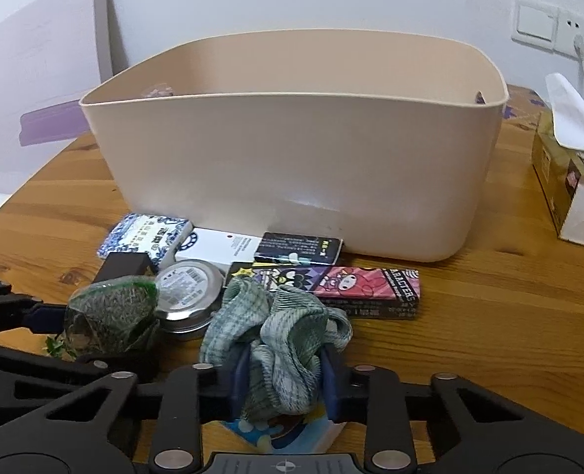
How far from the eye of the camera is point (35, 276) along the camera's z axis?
270 mm

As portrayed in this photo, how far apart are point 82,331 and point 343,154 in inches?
6.39

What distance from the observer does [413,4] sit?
520mm

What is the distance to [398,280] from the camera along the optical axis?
20.2cm

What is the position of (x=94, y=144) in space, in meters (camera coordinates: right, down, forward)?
(-0.288, -0.141, 0.475)

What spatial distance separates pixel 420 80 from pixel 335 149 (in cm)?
20.2

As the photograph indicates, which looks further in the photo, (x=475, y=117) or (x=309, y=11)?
(x=309, y=11)

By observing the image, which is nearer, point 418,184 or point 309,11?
point 418,184

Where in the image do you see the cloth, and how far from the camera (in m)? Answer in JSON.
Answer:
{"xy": [279, 340], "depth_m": 0.122}

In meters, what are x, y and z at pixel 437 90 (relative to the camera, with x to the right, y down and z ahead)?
(0.140, -0.144, 0.319)

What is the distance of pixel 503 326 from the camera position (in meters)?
0.196

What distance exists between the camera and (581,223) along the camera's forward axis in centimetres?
22.7

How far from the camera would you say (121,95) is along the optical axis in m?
0.285

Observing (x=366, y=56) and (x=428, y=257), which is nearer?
(x=428, y=257)

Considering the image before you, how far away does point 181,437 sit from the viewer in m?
0.061

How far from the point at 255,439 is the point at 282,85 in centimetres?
34.0

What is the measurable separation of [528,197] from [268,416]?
29.8cm

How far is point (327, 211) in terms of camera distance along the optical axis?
0.220 meters
